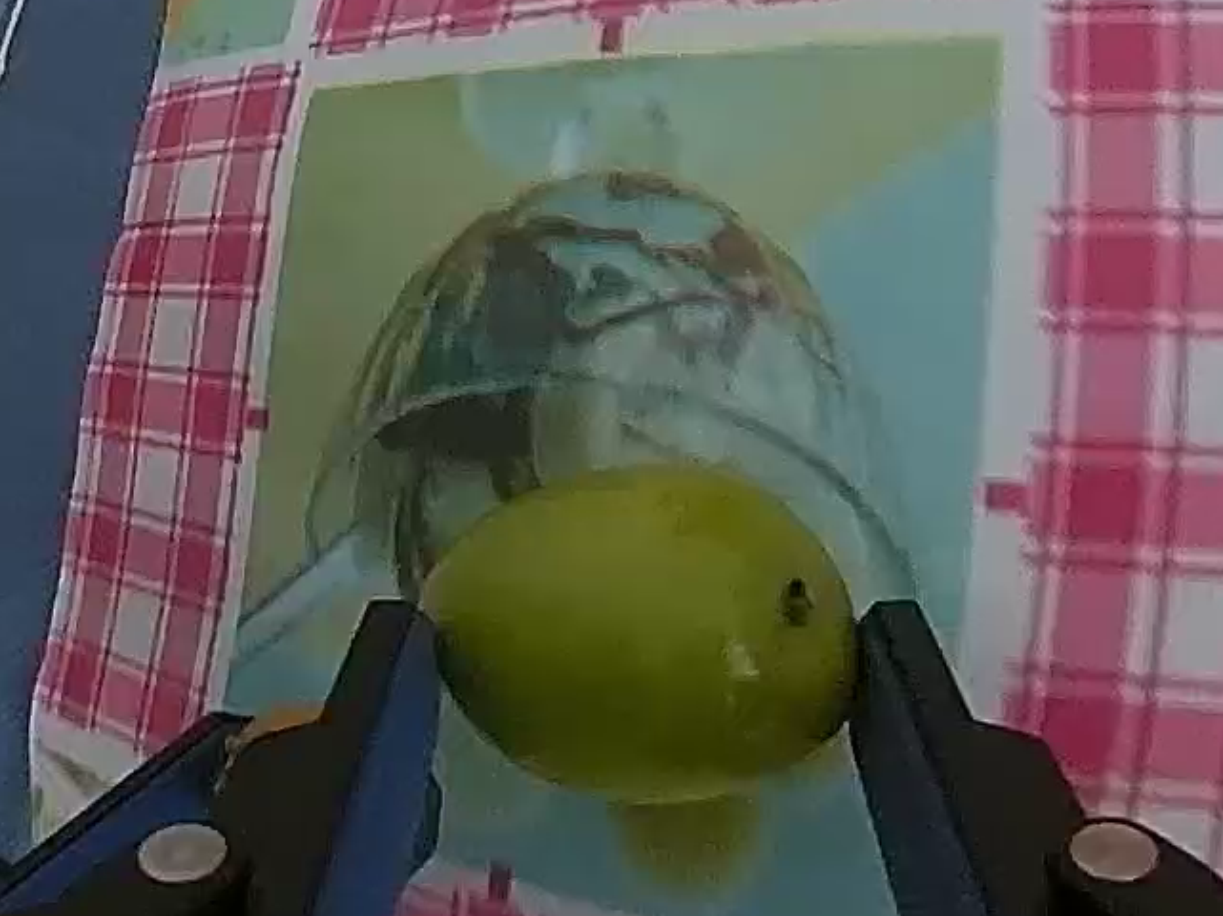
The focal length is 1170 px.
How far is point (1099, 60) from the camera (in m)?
0.132
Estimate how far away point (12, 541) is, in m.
0.212
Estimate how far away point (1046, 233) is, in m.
0.132
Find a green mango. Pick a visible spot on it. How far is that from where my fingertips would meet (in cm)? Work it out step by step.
Where the fingertips would meet: pixel (640, 655), depth ≈ 12.9 cm
Green mango: pixel (642, 630), depth ≈ 11.1 cm
Forward = object depth - fingertip depth = 11.1 - 12.9 = -1.8 cm
Right of the fingertips ≈ 0.0 cm
Down from the fingertips ≈ -0.8 cm
Distance = √(forward² + right² + down²) = √((-1.8)² + 0.0² + (-0.8)²) = 2.0 cm
